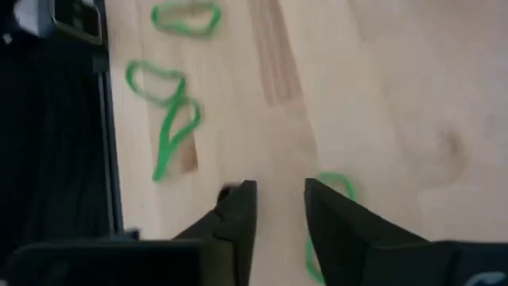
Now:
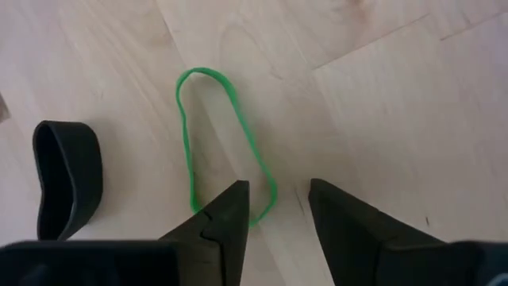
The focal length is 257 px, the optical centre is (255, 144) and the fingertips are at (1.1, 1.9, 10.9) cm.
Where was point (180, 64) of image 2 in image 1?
[319, 166]
